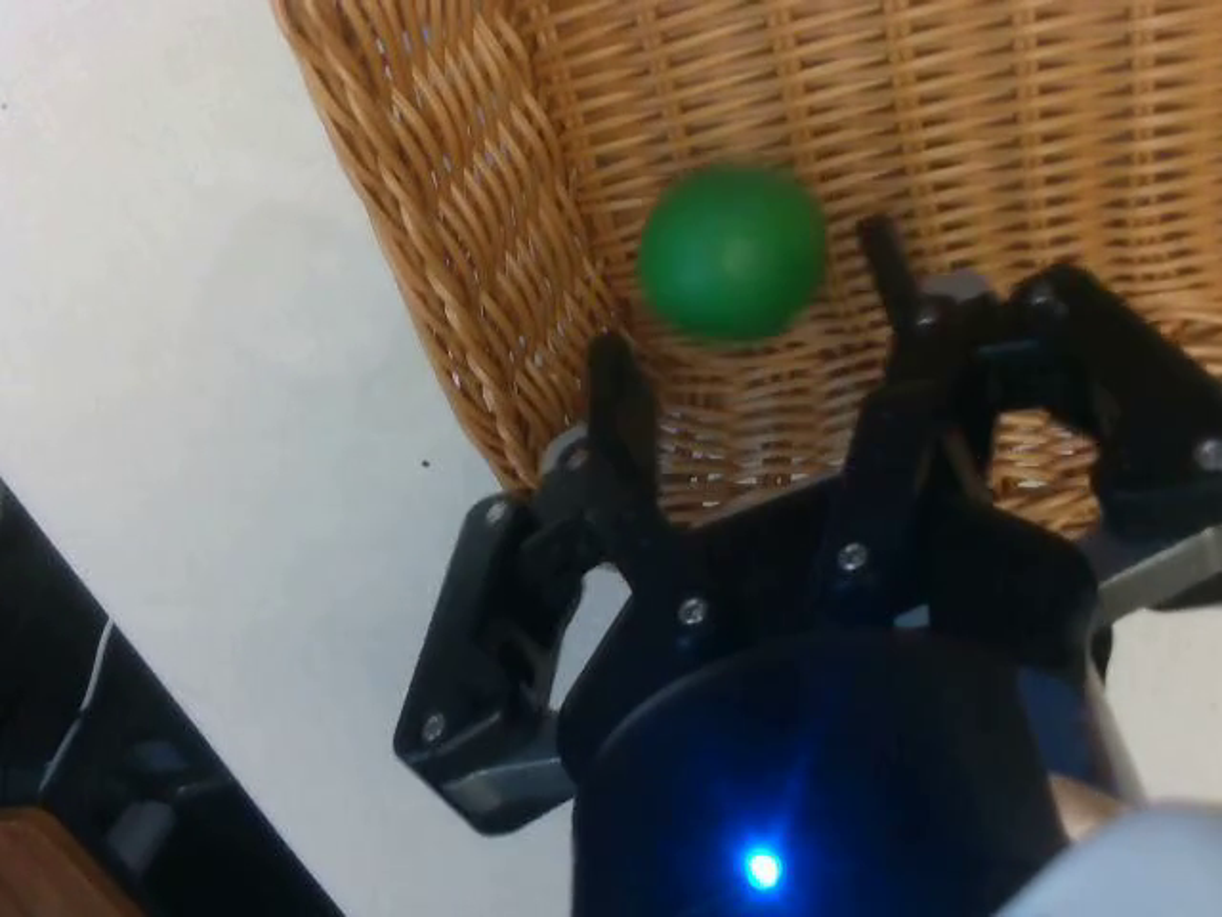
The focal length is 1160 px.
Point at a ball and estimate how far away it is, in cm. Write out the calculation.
Position in the image: (732, 256)
Edges: (638, 254), (823, 254)
Size in the image = 823 - 638 = 185 px
Physical size ≈ 4.1 cm
Depth = focal length · physical size / size in the image = 1160 · 4.1 / 185 = 25.7 cm
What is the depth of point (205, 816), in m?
1.660
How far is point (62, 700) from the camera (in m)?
1.525
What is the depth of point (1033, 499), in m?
0.270
